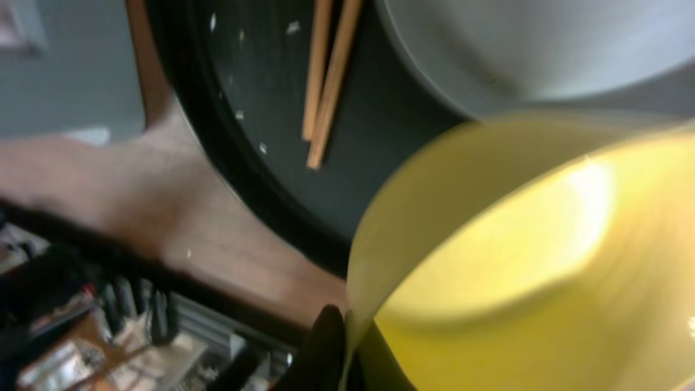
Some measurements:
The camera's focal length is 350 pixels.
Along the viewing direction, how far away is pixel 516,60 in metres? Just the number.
0.175
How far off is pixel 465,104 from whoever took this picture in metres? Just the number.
0.182
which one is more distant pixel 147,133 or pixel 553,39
pixel 147,133
